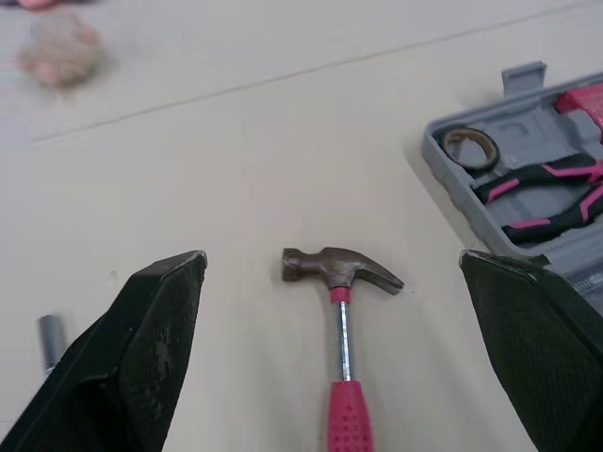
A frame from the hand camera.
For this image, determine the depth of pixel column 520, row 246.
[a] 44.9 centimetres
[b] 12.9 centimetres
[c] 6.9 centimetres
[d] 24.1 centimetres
[d] 24.1 centimetres
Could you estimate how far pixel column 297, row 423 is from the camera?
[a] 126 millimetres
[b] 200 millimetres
[b] 200 millimetres
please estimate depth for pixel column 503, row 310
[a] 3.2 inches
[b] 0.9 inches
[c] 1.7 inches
[a] 3.2 inches
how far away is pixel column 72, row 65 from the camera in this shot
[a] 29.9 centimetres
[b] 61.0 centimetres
[a] 29.9 centimetres
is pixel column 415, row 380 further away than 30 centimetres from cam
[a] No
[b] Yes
[a] No
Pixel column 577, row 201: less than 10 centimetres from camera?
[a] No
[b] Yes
[a] No
